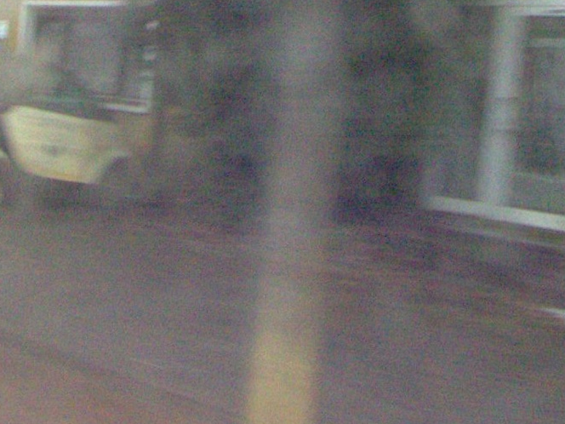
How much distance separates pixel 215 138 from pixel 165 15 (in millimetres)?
1668

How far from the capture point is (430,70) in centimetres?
782

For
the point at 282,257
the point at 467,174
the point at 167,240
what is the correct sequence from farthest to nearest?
the point at 467,174, the point at 167,240, the point at 282,257

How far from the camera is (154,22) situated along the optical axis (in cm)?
903

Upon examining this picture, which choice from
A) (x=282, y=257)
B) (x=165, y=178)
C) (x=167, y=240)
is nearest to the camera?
(x=282, y=257)

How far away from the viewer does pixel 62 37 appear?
44.8 ft

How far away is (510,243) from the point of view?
24.8 feet

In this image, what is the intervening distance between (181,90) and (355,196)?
2168 mm

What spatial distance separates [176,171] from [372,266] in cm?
486

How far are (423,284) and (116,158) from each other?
3.67 m

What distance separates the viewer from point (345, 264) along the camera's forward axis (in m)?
7.49

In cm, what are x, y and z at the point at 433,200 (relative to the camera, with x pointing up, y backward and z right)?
(13, -909, 159)

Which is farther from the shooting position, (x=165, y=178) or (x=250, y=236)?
(x=165, y=178)

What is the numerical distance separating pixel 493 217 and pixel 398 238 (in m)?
1.30

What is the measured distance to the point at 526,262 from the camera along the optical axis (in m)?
7.41

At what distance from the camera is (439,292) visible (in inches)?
276

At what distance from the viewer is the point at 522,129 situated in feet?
28.1

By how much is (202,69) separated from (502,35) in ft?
14.8

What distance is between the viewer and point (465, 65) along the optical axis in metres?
8.29

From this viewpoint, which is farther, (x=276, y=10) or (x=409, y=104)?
(x=409, y=104)

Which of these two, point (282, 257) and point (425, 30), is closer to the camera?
point (282, 257)

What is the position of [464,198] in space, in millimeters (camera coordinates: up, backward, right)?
(168, -9887, 2078)

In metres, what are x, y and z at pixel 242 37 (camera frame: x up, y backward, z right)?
(1.53, -7.52, -0.37)
